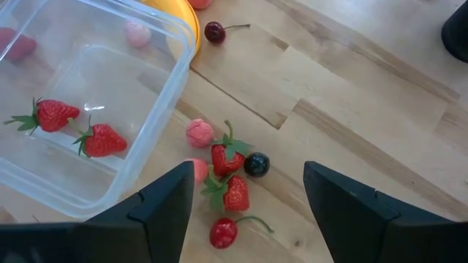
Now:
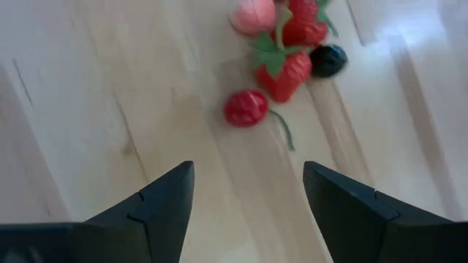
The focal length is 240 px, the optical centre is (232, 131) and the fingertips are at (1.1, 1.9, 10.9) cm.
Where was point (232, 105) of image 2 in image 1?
[213, 236]
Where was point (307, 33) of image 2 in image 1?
[229, 166]
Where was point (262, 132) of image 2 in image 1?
[245, 233]
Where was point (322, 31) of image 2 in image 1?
[237, 159]
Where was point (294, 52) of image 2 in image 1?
[230, 178]
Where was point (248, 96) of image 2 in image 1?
[219, 227]
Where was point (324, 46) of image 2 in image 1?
[248, 158]
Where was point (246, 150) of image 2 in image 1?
[243, 252]
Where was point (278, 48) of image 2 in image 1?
[218, 185]
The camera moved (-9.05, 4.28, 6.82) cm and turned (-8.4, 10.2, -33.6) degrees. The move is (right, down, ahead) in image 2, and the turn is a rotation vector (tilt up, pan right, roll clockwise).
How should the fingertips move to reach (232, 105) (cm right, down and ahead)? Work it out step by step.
Same point in image 1: (213, 236)
Lens distortion: small
With the camera's turn undone = (213, 236) rotated by (8.4, -10.2, 33.6) degrees = (127, 162)
Parallax in x = 127 - 232 = -105 px
Pixels from centre = 127 - 232 = -105 px
Depth = (focal length * move right - pixels from centre * move ahead) / parallax = (240 * (-9.05) - (-105) * 6.82) / (-105) = (-2172 - (-716.1)) / (-105) = -1455.9 / (-105) = 13.9 cm
Right of the camera = (x - centre x) * depth / focal length = (232 - 232) * 13.9 / 240 = 0.0 cm
Down from the camera = (y - centre y) * depth / focal length = (105 - 131) * 13.9 / 240 = -1.5 cm
From the fingertips = (right, down, depth) - fingertips = (0.0, -1.5, 13.9) - (1.1, 1.9, 10.9) = (-1.1, -3.4, 3.0) cm
Between the fingers? no
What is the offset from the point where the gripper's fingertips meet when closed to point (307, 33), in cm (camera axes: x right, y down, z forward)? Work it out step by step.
Same point in image 1: (229, 166)
Lens distortion: small
With the camera's turn undone = (229, 166) rotated by (8.4, -10.2, 33.6) degrees = (179, 113)
Parallax in x = 179 - 307 = -128 px
Pixels from centre = 179 - 232 = -53 px
Depth = (focal length * move right - pixels from centre * move ahead) / parallax = (240 * (-9.05) - (-53) * 6.82) / (-128) = (-2172 - (-361.46)) / (-128) = -1810.54 / (-128) = 14.1 cm
Right of the camera = (x - centre x) * depth / focal length = (307 - 232) * 14.1 / 240 = 4.4 cm
Down from the camera = (y - centre y) * depth / focal length = (33 - 131) * 14.1 / 240 = -5.8 cm
From the fingertips = (right, down, depth) - fingertips = (4.4, -5.8, 14.1) - (1.1, 1.9, 10.9) = (3.3, -7.7, 3.2) cm
Between the fingers? no
